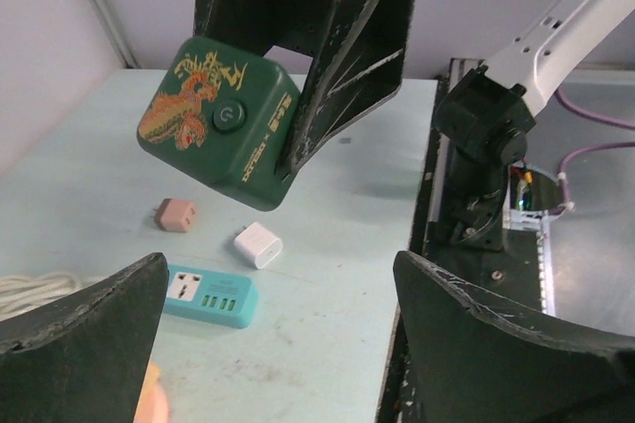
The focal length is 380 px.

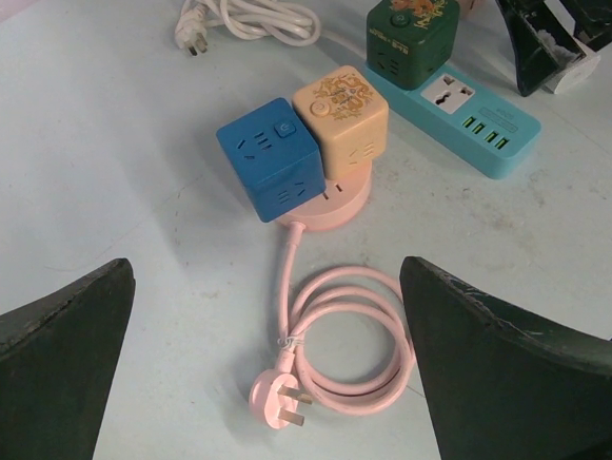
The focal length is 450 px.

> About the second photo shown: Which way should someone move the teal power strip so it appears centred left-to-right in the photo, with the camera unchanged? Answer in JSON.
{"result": "left"}
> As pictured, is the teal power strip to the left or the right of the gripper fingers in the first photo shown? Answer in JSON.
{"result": "left"}
